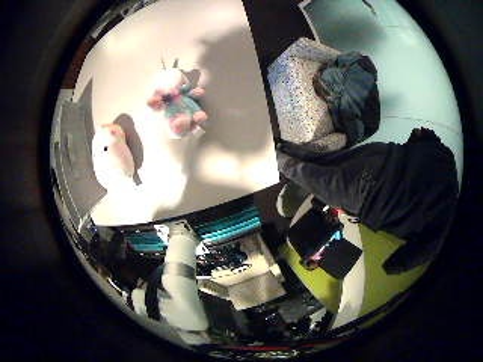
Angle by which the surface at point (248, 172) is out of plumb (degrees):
90
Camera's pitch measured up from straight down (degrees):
27
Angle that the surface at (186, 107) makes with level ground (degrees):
34
